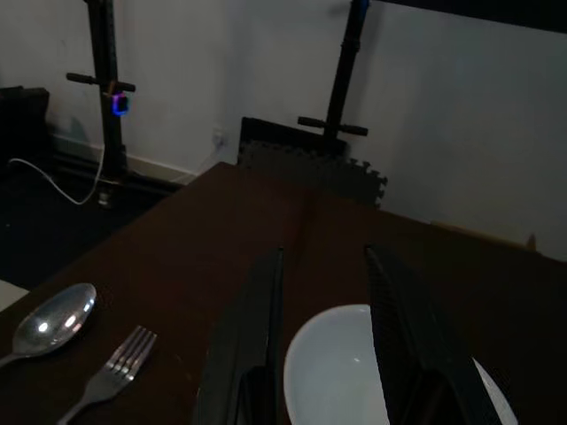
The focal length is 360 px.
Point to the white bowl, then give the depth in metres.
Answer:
[355, 372], 0.276 metres

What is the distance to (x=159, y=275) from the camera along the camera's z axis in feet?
1.129

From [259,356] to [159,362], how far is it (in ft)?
0.761

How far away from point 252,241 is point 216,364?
35.6cm

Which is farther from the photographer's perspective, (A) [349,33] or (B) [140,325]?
(A) [349,33]

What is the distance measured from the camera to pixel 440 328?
2.83 inches

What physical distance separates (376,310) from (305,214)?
41.0cm

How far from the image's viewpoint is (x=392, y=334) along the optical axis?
78 millimetres

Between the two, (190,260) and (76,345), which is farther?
(190,260)

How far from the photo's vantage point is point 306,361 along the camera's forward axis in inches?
10.54

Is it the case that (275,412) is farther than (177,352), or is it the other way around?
(177,352)

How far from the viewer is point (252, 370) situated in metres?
0.065

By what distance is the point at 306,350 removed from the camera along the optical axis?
27.1cm

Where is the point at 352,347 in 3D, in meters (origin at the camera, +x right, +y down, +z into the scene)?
(0.053, 0.112, 0.289)

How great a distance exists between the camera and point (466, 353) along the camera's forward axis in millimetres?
68

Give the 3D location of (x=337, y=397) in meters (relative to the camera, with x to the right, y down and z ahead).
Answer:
(0.037, 0.135, 0.257)

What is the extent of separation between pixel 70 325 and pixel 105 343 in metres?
0.030

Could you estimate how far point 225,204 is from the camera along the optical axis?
19.03 inches
